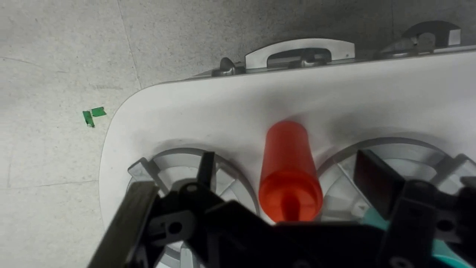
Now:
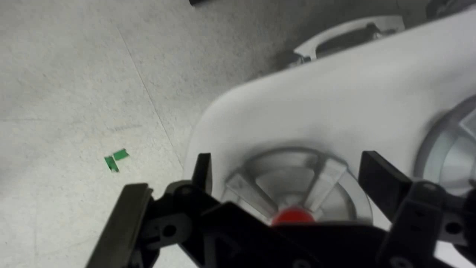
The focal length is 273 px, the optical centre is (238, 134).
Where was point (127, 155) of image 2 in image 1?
[104, 113]
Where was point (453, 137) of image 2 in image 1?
[336, 172]
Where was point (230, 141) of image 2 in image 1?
[147, 132]
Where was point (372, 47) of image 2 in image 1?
[281, 75]
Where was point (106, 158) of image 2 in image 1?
[84, 112]
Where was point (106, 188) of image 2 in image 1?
[81, 141]
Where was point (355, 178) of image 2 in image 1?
[248, 190]
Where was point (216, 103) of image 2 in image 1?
[138, 94]
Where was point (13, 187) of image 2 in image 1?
out of view
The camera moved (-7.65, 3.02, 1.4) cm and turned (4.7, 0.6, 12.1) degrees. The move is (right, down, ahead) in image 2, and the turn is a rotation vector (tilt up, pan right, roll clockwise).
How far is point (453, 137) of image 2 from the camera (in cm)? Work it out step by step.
In image 1: (336, 172)
Lens distortion: small
Corrected for the turn = (336, 172) rotated by (-4.7, -0.6, -12.1) degrees = (342, 173)
Disparity in x = 342 − 453 = -111 px
Pixels from centre = 342 − 238 = 104 px
Depth = (focal length × move right − pixels from centre × move ahead) ÷ disparity = (273 × (-7.65) − 104 × 1.4) ÷ (-111) = (-2088.45 − 145.6) ÷ (-111) = -2234.05 ÷ (-111) = 20.1 cm
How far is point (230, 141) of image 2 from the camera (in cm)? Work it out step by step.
In image 1: (147, 132)
Lens distortion: small
Corrected for the turn = (147, 132) rotated by (-4.7, -0.6, -12.1) degrees = (147, 174)
Disparity in x = 147 − 230 = -83 px
Pixels from centre = 147 − 238 = -91 px
Depth = (focal length × move right − pixels from centre × move ahead) ÷ disparity = (273 × (-7.65) − (-91) × 1.4) ÷ (-83) = (-2088.45 − (-127.4)) ÷ (-83) = -1961.05 ÷ (-83) = 23.6 cm
